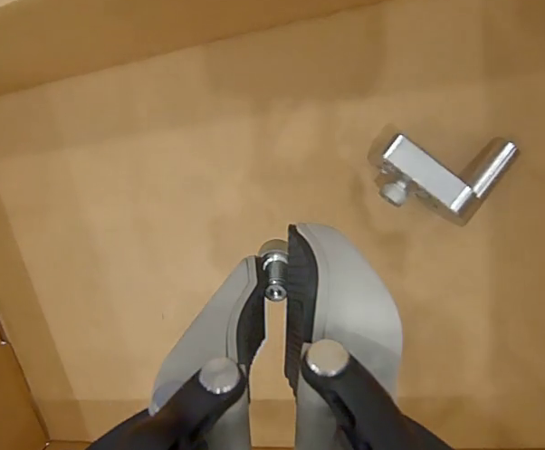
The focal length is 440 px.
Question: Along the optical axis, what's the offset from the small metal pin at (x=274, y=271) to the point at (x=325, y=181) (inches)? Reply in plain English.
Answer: The point at (x=325, y=181) is 2.2in farther back.

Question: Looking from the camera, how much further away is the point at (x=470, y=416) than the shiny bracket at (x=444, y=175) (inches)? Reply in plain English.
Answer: Roughly 1.8in.

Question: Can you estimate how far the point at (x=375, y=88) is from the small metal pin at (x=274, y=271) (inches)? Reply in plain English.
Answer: Around 3.4in.

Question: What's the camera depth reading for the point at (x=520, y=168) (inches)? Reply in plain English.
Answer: I'd estimate 6.5in.

